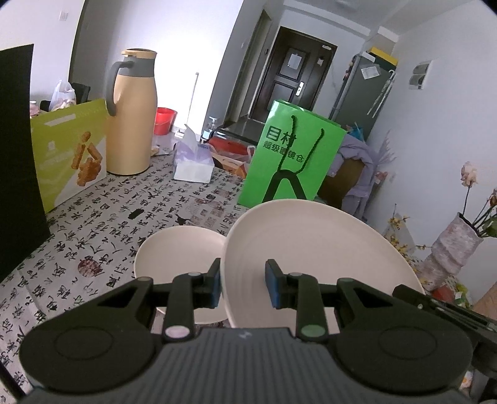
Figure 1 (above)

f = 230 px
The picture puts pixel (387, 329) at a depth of 5 centimeters.
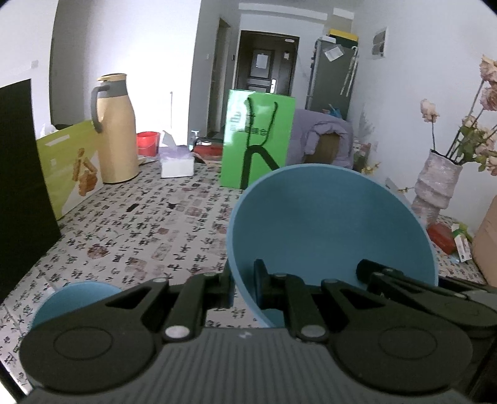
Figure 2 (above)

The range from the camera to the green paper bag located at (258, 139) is 61 centimeters.
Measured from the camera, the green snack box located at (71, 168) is 46 centimeters away.
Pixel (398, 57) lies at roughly 136 centimeters from the camera.
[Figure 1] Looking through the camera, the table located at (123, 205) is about 47 centimeters away.
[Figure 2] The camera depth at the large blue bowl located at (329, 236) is 21 centimeters.
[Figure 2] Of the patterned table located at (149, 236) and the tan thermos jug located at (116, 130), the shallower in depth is the patterned table.
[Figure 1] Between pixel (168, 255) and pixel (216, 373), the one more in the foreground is pixel (216, 373).
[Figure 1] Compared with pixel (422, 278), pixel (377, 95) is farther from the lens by 190 centimeters.
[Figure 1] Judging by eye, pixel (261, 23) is 305 centimeters from the camera.
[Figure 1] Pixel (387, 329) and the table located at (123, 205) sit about 52 centimeters from each other.
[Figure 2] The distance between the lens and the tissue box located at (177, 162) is 68 centimeters.
